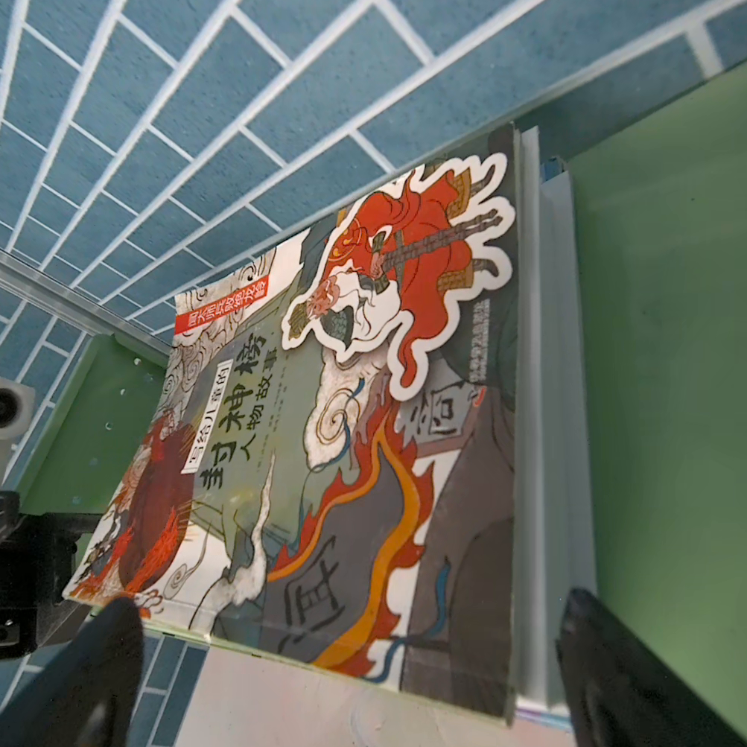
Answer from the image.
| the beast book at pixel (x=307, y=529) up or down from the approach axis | down |
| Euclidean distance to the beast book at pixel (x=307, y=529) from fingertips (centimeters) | 7.6 |
